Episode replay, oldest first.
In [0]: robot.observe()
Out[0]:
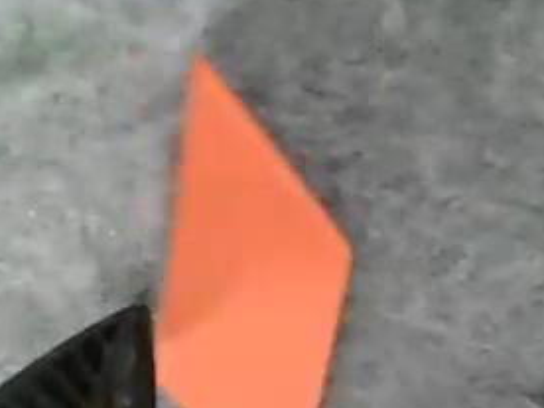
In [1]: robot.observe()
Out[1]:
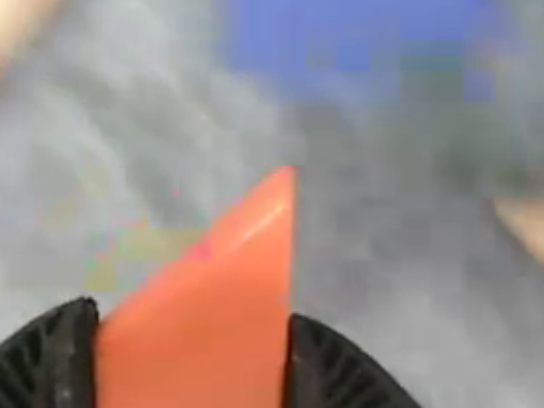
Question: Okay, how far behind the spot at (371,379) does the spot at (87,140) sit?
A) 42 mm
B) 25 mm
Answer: A

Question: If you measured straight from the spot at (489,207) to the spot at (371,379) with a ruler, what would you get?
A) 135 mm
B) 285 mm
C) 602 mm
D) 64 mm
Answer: D

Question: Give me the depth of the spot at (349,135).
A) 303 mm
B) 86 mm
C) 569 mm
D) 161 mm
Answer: D

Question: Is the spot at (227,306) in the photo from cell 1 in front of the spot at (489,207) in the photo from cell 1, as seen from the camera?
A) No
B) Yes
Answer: B

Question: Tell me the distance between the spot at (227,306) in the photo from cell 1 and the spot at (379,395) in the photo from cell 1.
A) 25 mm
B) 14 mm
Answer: A

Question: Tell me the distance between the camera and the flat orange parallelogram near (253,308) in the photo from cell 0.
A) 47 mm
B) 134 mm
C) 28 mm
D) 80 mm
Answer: B

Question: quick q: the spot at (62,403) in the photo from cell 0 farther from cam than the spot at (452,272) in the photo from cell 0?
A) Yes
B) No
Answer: B

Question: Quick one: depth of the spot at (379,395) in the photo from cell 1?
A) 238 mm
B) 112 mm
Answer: B

